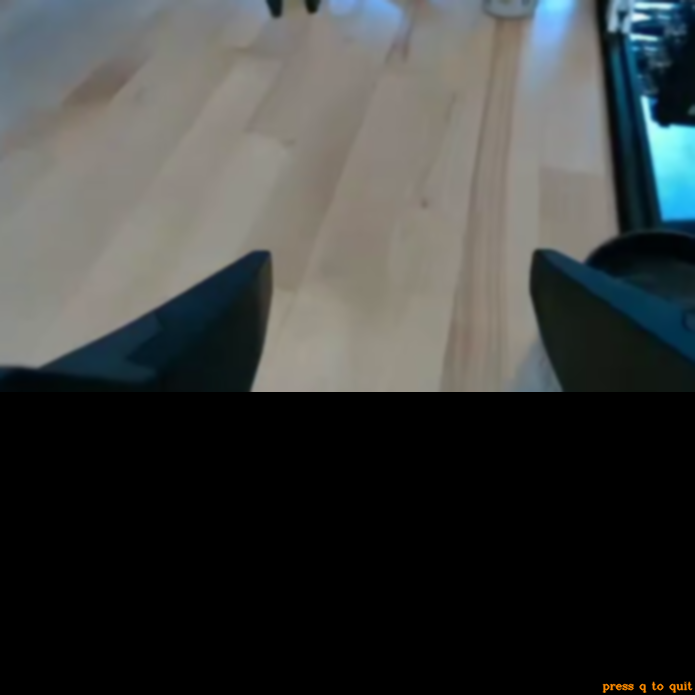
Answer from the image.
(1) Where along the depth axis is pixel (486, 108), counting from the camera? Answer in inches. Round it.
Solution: Its depth is about 16 inches.
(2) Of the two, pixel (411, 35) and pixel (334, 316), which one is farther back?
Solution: Pixel (411, 35) is deeper.
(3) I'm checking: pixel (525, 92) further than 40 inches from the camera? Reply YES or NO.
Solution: NO
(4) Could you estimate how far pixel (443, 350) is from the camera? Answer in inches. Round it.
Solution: Its depth is about 11 inches.
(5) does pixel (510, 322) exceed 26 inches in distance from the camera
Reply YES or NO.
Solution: NO
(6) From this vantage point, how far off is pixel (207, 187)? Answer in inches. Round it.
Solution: Looks like 14 inches.
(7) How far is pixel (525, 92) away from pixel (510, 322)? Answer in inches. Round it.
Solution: That's roughly 8 inches.
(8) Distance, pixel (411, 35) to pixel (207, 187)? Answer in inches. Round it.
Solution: Around 10 inches, point to point.
